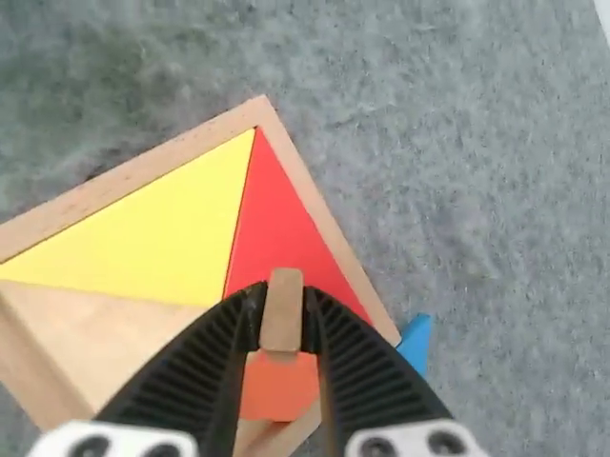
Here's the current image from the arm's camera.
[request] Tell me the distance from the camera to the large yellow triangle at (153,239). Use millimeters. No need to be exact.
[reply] It's roughly 148 mm from the lens.
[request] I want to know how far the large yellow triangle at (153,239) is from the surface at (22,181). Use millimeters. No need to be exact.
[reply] It's about 45 mm.
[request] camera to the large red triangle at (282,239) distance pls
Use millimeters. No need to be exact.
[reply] About 171 mm.
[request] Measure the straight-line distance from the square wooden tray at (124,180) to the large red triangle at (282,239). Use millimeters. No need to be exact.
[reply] It's about 61 mm.
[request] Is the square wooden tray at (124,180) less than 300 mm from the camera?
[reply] Yes
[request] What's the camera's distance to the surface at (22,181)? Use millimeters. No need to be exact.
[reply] Depth: 142 mm.
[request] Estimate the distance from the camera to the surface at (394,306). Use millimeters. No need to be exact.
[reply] Roughly 207 mm from the viewpoint.
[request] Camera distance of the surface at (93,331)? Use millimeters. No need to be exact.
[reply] 143 mm from the camera.
